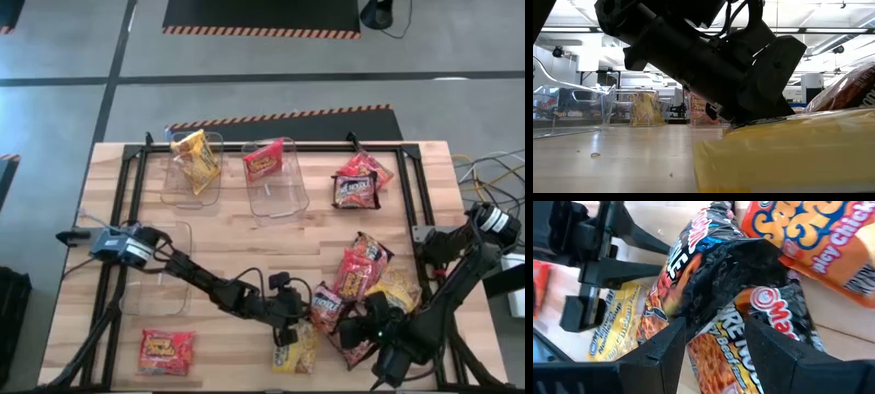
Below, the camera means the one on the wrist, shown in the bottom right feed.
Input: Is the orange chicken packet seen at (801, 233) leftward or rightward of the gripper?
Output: Right
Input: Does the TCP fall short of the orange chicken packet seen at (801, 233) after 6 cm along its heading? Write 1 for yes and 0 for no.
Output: 0
